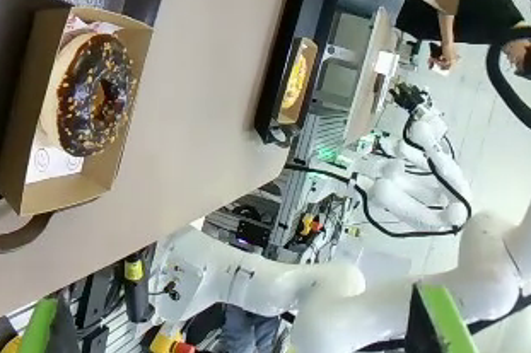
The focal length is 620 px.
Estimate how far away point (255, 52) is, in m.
0.90
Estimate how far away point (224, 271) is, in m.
1.16
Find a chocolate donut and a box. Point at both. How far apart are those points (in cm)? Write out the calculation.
Chocolate donut: pixel (94, 89), depth ≈ 44.2 cm
Box: pixel (60, 191), depth ≈ 45.4 cm
Difference across the image ≈ 8.3 cm
Depth difference = 45.4 - 44.2 = 1.2 cm
Straight-line distance = sqrt(difference across the image^2 + depth difference^2) = sqrt(8.3^2 + 1.2^2) = 8.4 cm
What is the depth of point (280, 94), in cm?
96.9
